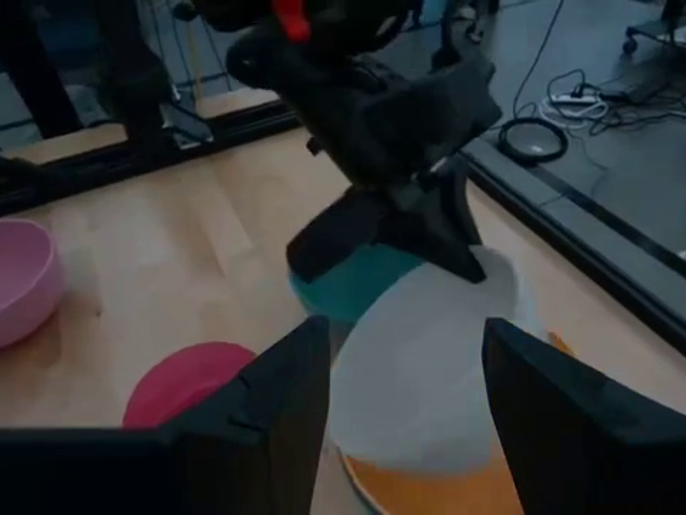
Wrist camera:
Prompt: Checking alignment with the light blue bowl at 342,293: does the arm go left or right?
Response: Looks like left.

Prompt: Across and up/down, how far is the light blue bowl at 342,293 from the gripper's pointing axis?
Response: Shift 2.5 cm to the left and 12.2 cm down.

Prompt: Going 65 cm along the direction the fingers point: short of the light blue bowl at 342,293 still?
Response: no

